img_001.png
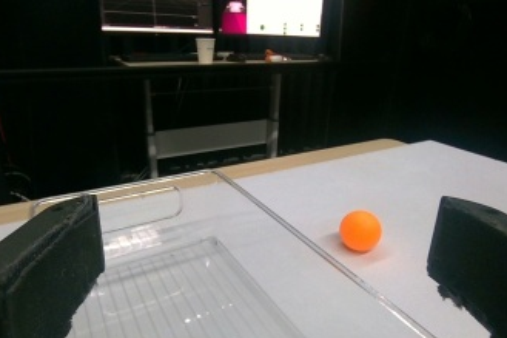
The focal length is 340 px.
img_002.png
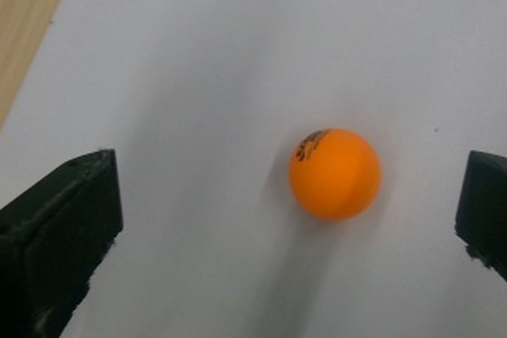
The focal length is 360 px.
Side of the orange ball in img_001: right.
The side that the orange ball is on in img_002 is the right.
